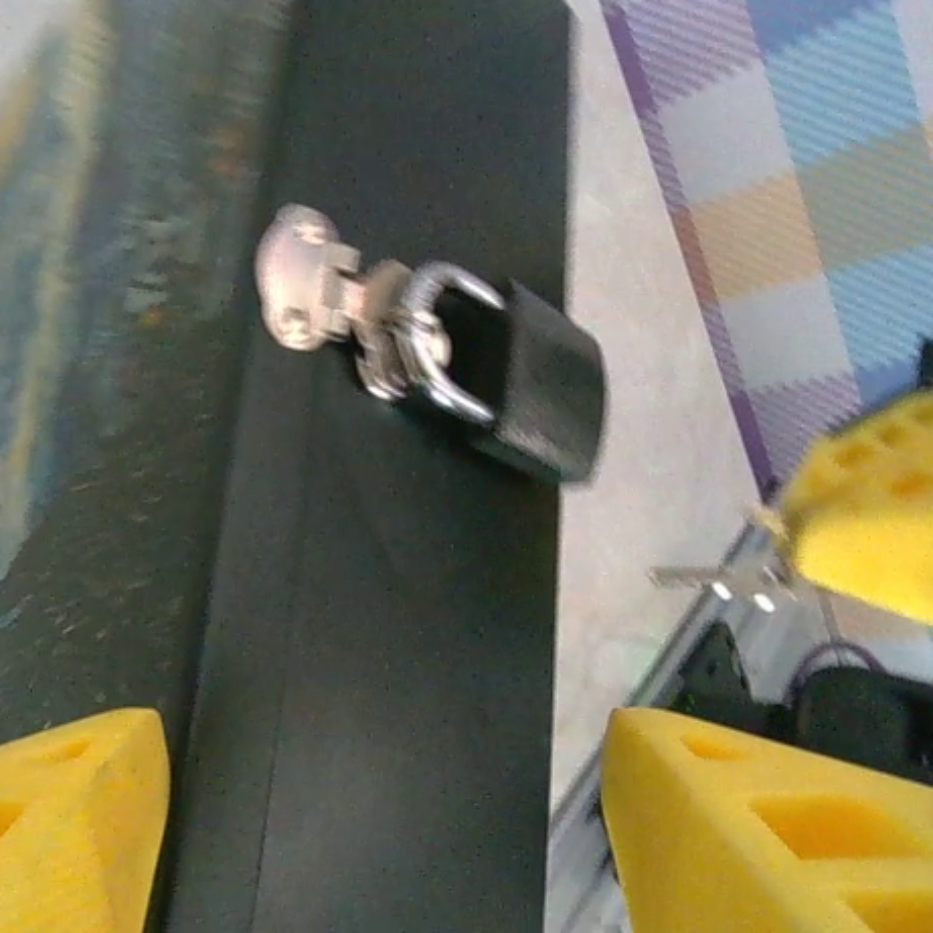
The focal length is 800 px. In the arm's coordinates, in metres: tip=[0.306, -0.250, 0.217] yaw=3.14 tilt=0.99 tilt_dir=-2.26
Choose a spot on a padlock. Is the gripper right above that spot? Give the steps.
Padlock: at (537, 417)
Spot straight below the gripper: (291, 739)
Gap right in the image ≈ 0.045 m
Gap up in the image ≈ 0.051 m
Image right, in the arm's axes = (cos(yaw), sin(yaw)) = (cos(3.14), sin(3.14)) = (-1.000, 0.002)
Image up, in the arm's axes = (-sin(yaw), cos(yaw)) = (-0.002, -1.000)
Move = gap right × image right + gap up × image up = 0.045 × (-1.000, 0.002) + 0.051 × (-0.002, -1.000) = (-0.045, -0.051) m
Target = tip + move = (0.306, -0.250) + (-0.045, -0.051) = (0.261, -0.301) m
Length of the move = √((-0.045)² + (-0.051)²) = 0.068 m
Lined up (within 0.02 m)? 0.068 ≥ 0.02, so no
